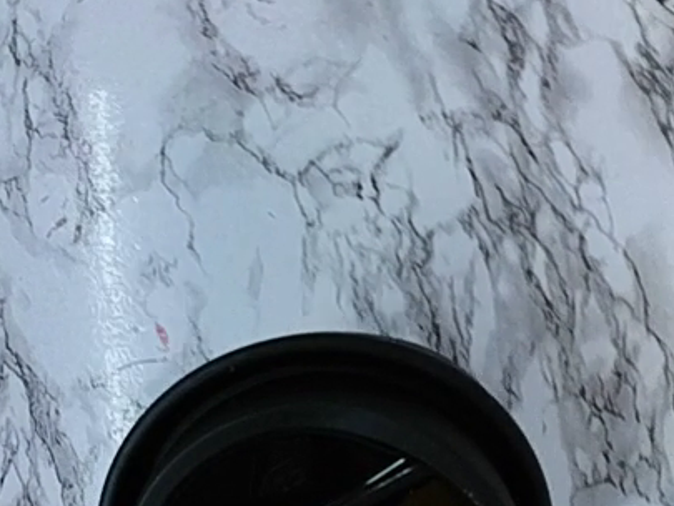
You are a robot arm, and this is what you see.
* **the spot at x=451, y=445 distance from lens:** 8cm
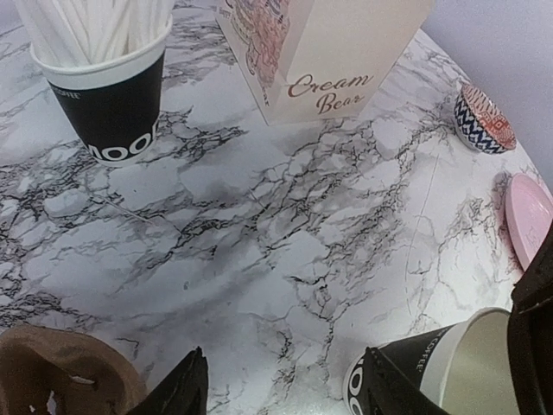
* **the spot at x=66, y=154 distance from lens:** 20cm
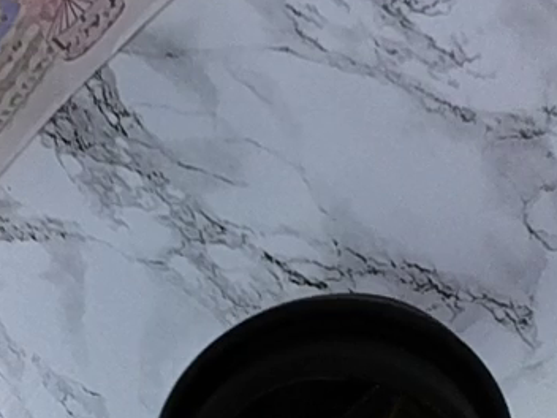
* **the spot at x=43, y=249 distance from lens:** 24cm
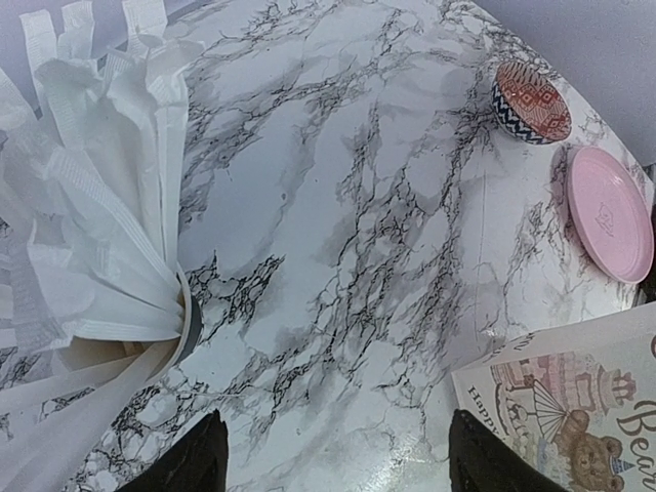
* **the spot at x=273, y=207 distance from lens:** 30cm
